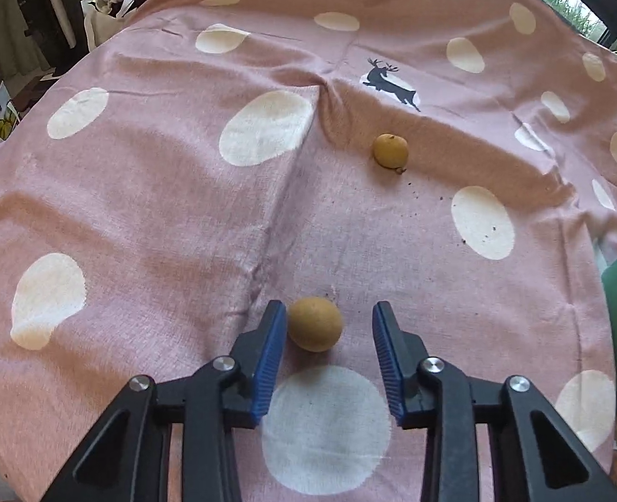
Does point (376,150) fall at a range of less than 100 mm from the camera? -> No.
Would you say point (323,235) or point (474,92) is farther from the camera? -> point (474,92)
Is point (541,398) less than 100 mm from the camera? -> Yes.
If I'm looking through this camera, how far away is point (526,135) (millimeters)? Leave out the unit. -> 253
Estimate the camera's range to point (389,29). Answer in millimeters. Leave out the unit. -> 318
